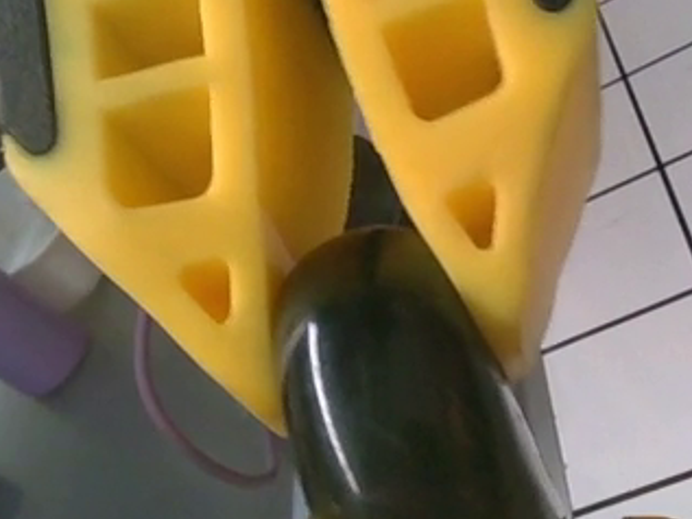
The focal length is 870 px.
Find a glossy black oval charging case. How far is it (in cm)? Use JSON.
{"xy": [415, 461], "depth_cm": 6.9}
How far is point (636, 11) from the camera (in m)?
0.641
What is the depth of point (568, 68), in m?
0.082
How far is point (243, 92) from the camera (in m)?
0.084
